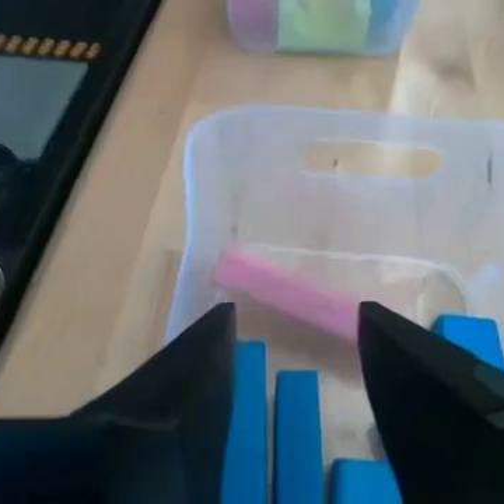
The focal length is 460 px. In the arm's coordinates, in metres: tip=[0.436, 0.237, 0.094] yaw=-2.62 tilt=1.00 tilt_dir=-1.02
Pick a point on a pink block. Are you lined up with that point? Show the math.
Pink block: at (290, 291)
Where the gripper would land, going straight down: (283, 408)
Offset right in the picture ≈ 0.006 m
Offset up in the picture ≈ 0.061 m
Picture right, in the arm's axes = (cos(yaw), sin(yaw)) = (cos(-2.62), sin(-2.62)) = (-0.867, -0.498)
Picture up, in the arm's axes = (-sin(yaw), cos(yaw)) = (0.498, -0.867)
Move = offset right · picture right + offset up · picture up = 0.006 · (-0.867, -0.498) + 0.061 · (0.498, -0.867) = (0.025, -0.056) m
New position = tip + move = (0.436, 0.237) + (0.025, -0.056) = (0.461, 0.181) m
Length of the move = √(0.025² + (-0.056)²) = 0.061 m
Lined up (within 0.02 m)? 0.061 ≥ 0.02, so no
